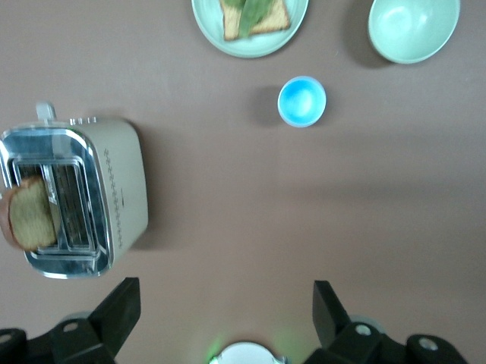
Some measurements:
> Please report the distance between the lens and the toaster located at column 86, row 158.
1. 867 millimeters
2. 425 millimeters
2.
> What's the vertical misalignment between the gripper heading and the toaster, seen in the wrist cam?
1. down by 78 millimeters
2. up by 78 millimeters
2.
> In which lateral direction, left or right, does the toaster sit relative to the gripper?
1. left
2. right
1.
